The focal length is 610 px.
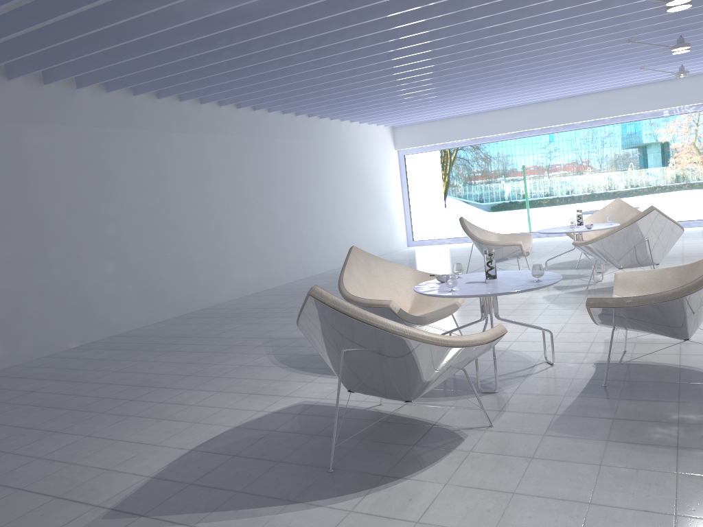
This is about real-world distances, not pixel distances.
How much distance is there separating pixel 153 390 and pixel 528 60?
5.71 m

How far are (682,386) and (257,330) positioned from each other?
11.8ft

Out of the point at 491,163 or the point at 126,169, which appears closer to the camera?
the point at 126,169

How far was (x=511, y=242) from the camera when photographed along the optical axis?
6.35 metres

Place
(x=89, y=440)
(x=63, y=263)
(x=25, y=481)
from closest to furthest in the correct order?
(x=25, y=481), (x=89, y=440), (x=63, y=263)

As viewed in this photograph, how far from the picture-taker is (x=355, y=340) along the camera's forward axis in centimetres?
243

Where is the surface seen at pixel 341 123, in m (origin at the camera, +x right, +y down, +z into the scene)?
(-0.17, -2.42, 10.50)

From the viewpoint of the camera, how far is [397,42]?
5775mm

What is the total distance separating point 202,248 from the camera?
7.35m

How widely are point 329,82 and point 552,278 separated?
484cm

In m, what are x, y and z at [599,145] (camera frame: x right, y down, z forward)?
(4.97, -2.37, 12.18)

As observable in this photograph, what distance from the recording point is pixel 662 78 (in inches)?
391

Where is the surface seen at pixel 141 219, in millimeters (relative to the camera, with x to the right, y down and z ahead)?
(-2263, -469, 6549)

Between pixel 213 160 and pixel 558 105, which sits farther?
pixel 558 105

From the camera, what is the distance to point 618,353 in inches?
143

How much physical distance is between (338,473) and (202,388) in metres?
1.70

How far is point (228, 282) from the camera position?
7731 millimetres

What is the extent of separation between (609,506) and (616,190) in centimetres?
1134

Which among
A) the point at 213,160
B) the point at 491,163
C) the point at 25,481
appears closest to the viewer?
the point at 25,481

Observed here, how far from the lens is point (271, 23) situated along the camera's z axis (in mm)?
4780

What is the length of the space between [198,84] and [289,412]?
4.47m

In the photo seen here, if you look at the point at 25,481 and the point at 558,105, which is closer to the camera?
the point at 25,481

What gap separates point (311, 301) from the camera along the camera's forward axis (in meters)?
2.41
